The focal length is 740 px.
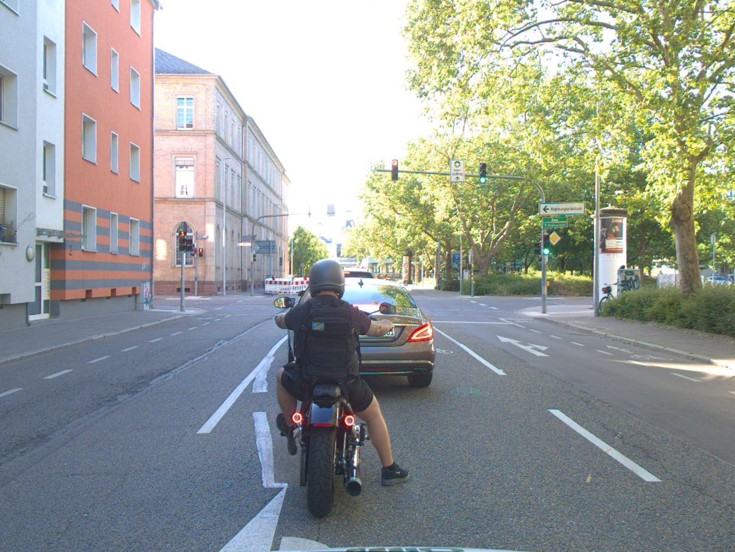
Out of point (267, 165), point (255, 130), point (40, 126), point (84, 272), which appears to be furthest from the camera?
point (267, 165)

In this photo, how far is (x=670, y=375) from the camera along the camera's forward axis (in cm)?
1179

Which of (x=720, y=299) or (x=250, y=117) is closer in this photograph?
(x=720, y=299)

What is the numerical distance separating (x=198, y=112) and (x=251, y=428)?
43.4m

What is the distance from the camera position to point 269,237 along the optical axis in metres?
77.4

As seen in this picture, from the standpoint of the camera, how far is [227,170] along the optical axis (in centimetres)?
5361

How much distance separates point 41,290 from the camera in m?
21.5

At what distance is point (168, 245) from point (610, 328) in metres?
33.4

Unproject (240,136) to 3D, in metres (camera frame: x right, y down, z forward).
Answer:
(-10.20, -10.65, 59.65)

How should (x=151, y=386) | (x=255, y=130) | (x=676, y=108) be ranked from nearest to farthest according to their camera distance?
1. (x=151, y=386)
2. (x=676, y=108)
3. (x=255, y=130)

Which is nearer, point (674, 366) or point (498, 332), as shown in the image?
point (674, 366)

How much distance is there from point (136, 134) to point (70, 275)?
8.56 m

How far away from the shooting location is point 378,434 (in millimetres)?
5448

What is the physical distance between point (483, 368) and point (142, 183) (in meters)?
21.0

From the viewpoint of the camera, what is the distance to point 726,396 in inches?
391

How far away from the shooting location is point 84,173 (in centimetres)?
2328

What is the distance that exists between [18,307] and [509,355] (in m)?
12.6

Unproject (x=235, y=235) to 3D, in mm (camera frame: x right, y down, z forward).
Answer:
(-10169, -2988, 57249)

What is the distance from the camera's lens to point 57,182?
21.3m

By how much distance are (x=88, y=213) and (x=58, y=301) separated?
3678 millimetres

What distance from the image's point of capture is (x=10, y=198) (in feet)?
61.2

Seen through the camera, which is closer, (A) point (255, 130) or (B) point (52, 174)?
(B) point (52, 174)

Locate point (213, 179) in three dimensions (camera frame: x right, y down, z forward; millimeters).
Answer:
(-9993, -5953, 48060)
